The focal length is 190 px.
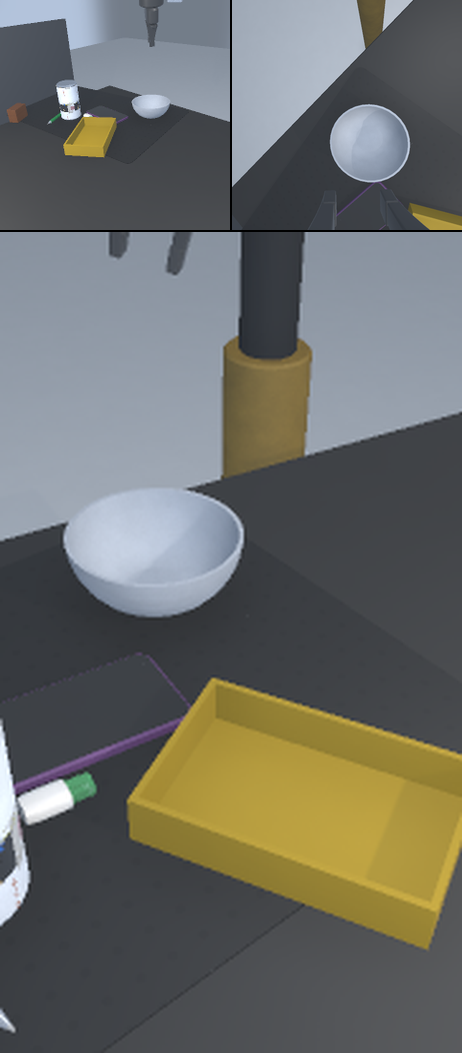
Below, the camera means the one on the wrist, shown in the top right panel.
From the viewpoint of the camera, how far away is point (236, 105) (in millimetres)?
1241

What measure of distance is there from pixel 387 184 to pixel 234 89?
1.262 meters

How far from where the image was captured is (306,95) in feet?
3.818

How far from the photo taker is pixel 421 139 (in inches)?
13.05

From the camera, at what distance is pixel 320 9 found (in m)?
1.120

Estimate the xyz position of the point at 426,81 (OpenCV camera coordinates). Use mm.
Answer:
(134, -56, 327)

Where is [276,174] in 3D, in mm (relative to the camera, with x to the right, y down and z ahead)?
(-146, 122, 378)

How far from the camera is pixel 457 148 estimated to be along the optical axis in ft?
1.064

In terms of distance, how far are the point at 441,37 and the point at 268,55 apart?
1.120 metres

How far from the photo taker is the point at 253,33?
1.193 meters

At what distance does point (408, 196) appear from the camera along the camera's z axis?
340 mm

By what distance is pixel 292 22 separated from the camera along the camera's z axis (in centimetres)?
115.0

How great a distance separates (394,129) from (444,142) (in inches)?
3.45

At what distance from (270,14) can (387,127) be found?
120.4 cm

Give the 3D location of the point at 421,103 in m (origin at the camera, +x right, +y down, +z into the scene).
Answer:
(0.125, -0.020, 0.330)

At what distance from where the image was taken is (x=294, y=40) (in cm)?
115.5
